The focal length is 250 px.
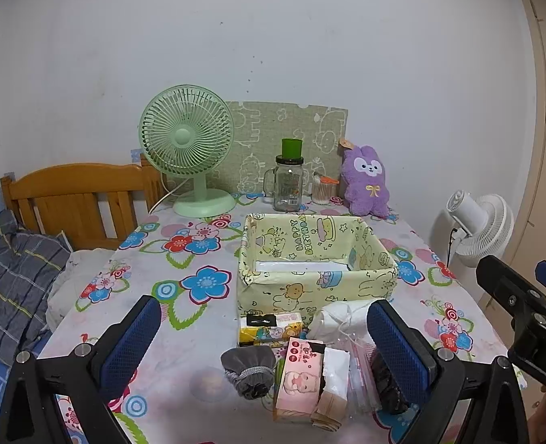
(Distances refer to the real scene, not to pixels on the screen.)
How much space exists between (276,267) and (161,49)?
2.318ft

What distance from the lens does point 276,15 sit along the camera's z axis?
541 millimetres

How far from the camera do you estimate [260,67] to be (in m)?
0.62

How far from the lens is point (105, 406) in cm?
3.9

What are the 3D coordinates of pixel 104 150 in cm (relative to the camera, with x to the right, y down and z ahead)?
(-57.1, -24.8, 68.2)

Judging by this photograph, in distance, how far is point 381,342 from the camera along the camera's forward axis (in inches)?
3.52

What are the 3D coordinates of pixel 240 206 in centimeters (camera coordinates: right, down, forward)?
(-9.0, -4.4, 68.4)

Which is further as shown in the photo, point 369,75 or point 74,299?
point 369,75

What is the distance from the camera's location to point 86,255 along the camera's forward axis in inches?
22.46

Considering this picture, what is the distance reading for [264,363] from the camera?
22.9 centimetres

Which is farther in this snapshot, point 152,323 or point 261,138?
point 261,138

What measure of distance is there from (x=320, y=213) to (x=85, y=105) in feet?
2.82

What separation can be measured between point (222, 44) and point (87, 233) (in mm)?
838

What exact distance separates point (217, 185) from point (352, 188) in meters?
0.41

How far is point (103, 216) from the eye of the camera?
777mm

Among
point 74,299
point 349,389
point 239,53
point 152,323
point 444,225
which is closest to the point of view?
point 152,323

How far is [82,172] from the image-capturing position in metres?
0.67

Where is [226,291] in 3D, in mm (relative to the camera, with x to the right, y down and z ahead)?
(-72, 108, 372)

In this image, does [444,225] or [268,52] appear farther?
[444,225]

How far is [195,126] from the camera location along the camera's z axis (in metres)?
0.47

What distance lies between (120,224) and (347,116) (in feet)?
2.79

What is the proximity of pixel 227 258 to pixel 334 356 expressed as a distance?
0.932 ft

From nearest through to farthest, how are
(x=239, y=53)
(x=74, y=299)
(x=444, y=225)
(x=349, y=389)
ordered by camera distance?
(x=349, y=389) < (x=74, y=299) < (x=239, y=53) < (x=444, y=225)
